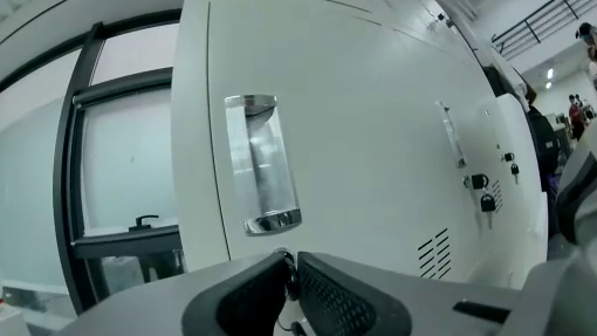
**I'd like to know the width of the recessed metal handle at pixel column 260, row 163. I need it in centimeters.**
Somewhere near 4 cm.

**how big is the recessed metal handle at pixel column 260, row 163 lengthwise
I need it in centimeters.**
I'd say 11 cm.

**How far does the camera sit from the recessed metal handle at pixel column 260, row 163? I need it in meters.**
Its depth is about 0.13 m.

